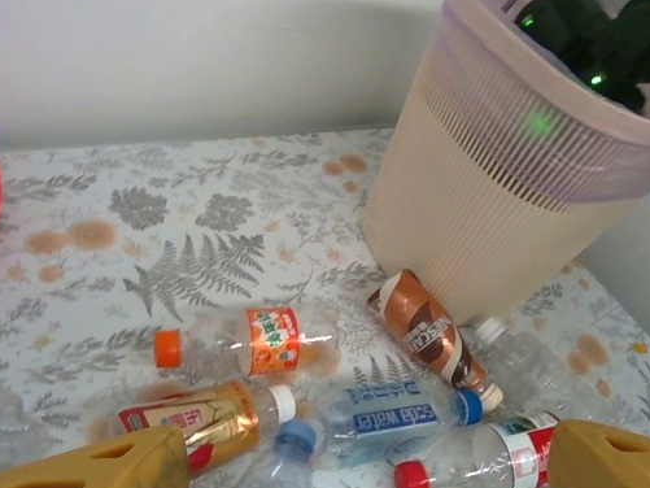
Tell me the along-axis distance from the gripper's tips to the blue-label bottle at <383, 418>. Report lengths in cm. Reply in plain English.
Looks like 24.6 centimetres.
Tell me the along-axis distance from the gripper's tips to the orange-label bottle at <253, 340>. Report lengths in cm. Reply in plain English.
Looks like 27.8 centimetres.
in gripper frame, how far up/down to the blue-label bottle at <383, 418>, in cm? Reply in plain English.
Move the gripper 22.0 centimetres down.
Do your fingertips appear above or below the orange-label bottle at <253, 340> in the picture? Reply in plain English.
The fingertips appear below the orange-label bottle at <253, 340> in the picture.
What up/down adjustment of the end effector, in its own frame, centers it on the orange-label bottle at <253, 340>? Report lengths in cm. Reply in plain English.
You'd move 16.8 centimetres down.
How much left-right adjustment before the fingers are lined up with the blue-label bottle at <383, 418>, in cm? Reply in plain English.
Roughly 1.6 centimetres right.
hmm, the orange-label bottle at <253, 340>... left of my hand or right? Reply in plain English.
It's left for the orange-label bottle at <253, 340>.
